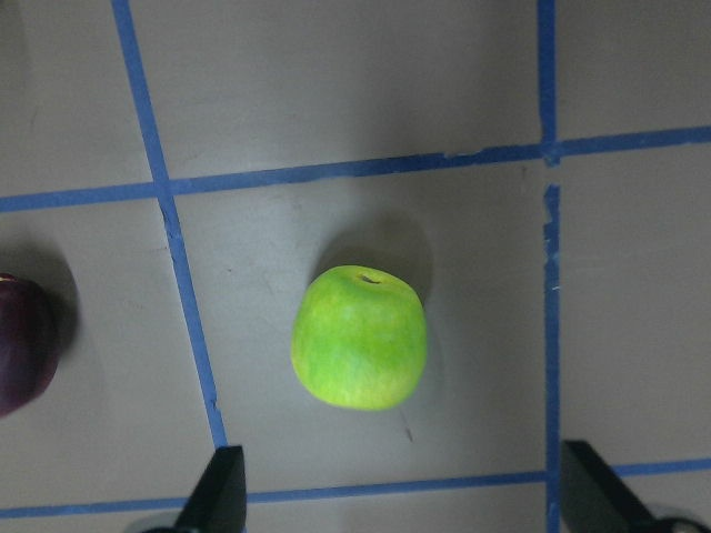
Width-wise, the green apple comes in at 0.08 meters.
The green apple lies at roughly 0.27 meters from the camera.
